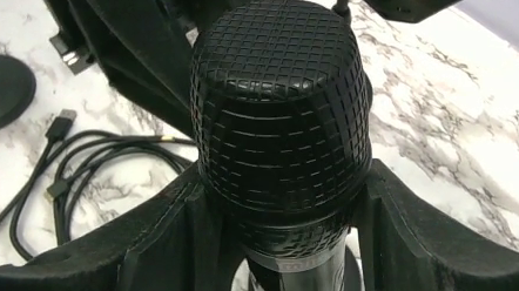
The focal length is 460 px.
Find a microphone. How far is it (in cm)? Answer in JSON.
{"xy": [281, 90], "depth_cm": 8.6}
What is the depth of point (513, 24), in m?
0.616
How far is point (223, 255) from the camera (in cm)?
13.6
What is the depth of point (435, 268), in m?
0.063
